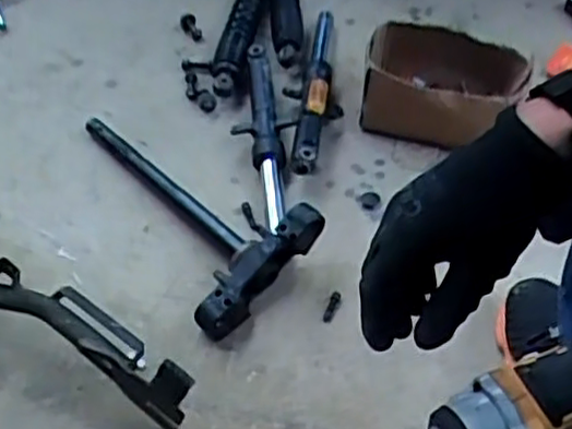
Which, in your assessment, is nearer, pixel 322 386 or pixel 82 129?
pixel 322 386

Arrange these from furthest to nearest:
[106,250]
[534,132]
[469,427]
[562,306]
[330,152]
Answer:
1. [330,152]
2. [106,250]
3. [562,306]
4. [469,427]
5. [534,132]

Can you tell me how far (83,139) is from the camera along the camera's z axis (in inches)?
41.79

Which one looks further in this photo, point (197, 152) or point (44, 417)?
point (197, 152)

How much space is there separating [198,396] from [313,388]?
12.1cm

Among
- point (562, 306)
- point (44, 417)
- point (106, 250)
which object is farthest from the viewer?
point (106, 250)

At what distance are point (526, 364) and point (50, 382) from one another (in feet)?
1.690

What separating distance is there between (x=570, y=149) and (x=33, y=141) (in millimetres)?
817

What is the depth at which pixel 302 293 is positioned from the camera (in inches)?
34.71

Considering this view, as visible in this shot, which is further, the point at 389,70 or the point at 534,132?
the point at 389,70

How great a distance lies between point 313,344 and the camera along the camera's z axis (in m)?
0.834

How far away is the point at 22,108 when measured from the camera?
43.41 inches

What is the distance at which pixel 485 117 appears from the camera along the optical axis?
100.2 cm

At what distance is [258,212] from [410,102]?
9.73 inches

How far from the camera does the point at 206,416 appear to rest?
77.4 cm

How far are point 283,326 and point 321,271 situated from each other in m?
0.089

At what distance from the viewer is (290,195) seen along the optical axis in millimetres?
978

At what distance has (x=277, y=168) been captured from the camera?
39.66 inches

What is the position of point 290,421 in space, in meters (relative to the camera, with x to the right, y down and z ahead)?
(0.005, 0.212, 0.768)

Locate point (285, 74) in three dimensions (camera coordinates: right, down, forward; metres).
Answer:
(-0.001, -0.210, 1.135)

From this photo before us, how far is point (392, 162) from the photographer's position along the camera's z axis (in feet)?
3.379

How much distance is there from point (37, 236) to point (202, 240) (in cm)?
20.7

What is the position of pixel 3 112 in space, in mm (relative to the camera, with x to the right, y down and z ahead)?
(-402, -145, 1088)
